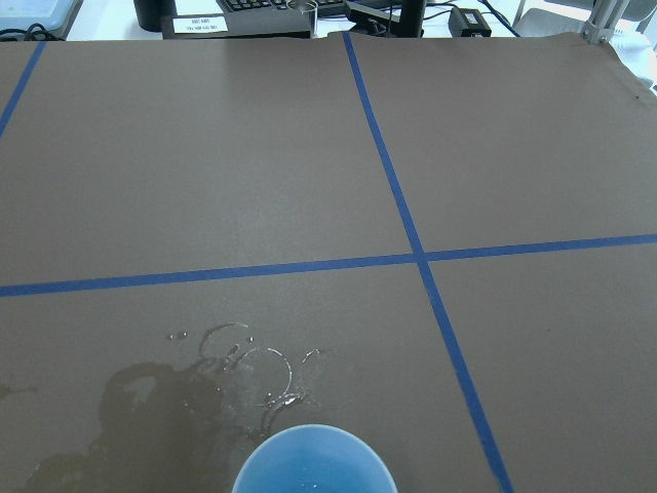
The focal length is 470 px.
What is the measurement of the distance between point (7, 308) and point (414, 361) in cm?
30.8

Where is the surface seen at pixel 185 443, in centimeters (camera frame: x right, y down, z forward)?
(-9.2, 12.7, 30.3)

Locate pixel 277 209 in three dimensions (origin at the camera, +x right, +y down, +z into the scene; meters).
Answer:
(-0.048, -0.033, 0.443)

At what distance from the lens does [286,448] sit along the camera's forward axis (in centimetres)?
23.6

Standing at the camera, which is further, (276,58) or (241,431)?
(276,58)

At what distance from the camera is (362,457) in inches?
9.02

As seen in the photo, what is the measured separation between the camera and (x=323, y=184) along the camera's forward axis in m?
0.469

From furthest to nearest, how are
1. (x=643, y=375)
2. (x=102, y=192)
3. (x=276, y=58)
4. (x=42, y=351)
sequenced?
(x=276, y=58) → (x=102, y=192) → (x=643, y=375) → (x=42, y=351)

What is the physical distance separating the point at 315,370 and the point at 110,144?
0.322 metres

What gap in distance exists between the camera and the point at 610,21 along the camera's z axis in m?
0.676

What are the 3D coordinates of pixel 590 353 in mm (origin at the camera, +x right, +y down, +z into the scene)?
(203, 85, 367)

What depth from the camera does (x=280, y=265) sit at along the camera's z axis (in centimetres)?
40.0

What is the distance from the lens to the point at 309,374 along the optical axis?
1.112ft

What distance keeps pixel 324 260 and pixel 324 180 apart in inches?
4.00

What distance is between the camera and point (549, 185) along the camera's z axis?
1.614ft

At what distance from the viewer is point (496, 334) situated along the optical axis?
371mm

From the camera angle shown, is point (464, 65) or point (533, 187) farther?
point (464, 65)

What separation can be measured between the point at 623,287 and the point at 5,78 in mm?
686

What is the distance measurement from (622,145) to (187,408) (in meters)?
0.541

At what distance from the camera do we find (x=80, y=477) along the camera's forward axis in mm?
285

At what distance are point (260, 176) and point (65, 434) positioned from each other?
0.273 meters

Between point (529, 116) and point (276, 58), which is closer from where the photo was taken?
point (529, 116)

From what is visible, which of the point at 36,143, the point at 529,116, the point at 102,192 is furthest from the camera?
the point at 529,116
